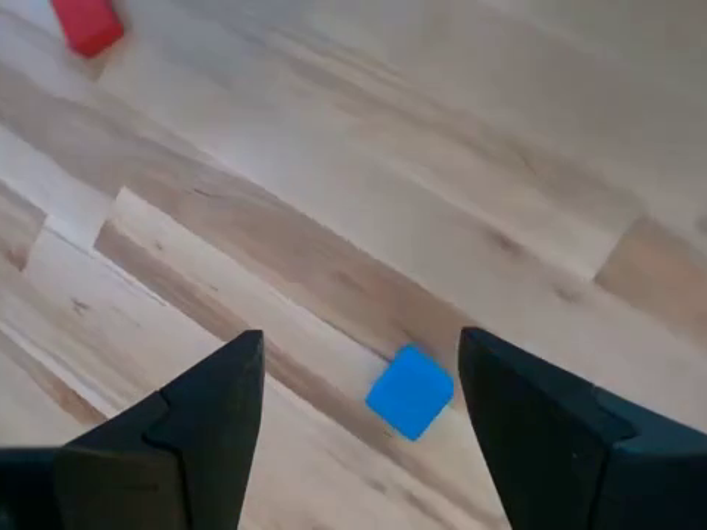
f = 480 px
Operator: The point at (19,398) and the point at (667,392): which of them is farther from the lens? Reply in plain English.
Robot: Of the point at (19,398) and the point at (667,392), the one sitting further away is the point at (19,398).
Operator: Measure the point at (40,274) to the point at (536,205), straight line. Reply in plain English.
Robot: From the point at (40,274) to the point at (536,205) it is 30.1 centimeters.
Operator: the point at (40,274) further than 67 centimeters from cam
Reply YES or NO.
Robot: NO
